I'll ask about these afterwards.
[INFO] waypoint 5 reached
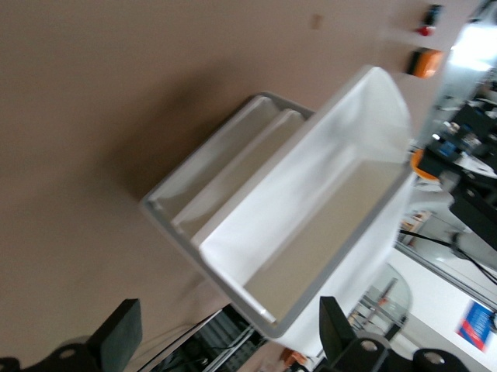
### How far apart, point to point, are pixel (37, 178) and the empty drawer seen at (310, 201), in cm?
The distance is about 32.7 centimetres.

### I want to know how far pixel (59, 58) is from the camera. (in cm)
Approximately 29.3 centimetres.

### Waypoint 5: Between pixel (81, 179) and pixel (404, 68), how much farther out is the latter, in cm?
That's about 59.4 centimetres.

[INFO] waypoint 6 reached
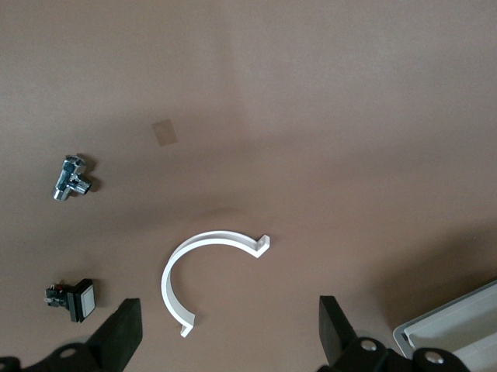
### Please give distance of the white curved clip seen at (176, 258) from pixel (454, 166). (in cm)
38.9 centimetres

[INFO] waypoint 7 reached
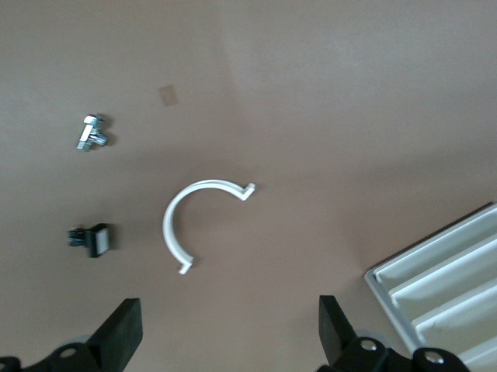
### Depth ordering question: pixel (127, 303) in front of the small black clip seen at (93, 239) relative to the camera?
Yes.

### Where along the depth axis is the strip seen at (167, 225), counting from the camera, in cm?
Maybe 49.8 centimetres.

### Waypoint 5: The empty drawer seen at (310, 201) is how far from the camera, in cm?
About 40.0 centimetres.

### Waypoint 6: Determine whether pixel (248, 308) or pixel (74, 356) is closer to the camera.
It looks like pixel (74, 356) is nearer.

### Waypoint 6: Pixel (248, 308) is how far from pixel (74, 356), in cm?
Somewhere around 37.9 centimetres.

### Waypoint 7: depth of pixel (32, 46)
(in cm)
It's 43.0 centimetres away.

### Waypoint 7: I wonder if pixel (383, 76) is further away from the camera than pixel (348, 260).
No.

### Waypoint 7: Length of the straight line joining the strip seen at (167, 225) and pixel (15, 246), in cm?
27.2 centimetres

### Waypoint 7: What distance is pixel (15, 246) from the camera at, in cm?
It's 51.3 centimetres away.

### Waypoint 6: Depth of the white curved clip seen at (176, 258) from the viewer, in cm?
40.3 centimetres, roughly.

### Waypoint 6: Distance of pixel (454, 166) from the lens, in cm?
Roughly 39.5 centimetres from the viewpoint.

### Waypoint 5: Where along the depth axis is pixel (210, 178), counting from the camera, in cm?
Close to 46.9 centimetres.

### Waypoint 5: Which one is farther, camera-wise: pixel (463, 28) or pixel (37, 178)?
Farther: pixel (463, 28)

